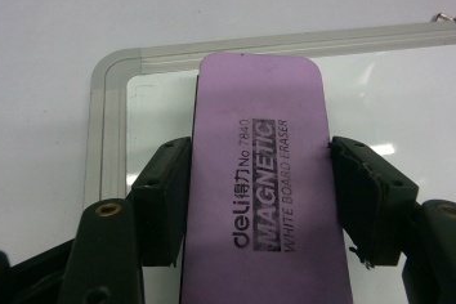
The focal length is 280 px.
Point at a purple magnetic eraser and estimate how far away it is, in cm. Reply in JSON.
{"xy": [266, 256], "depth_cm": 7.5}
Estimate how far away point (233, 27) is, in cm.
17.3
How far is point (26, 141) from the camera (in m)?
0.139
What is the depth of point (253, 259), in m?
0.074
